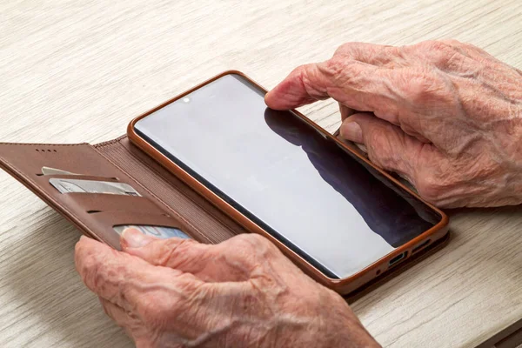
Question: How long is the smartphone, measured along its longest visible side? In centimeters, please.
Answer: 15.3 cm

Question: Camera-to-smartphone range? In centimeters, please.
Answer: 65.4 cm

Question: Find the true width of the smartphone. In centimeters, please.
Answer: 6.3 cm

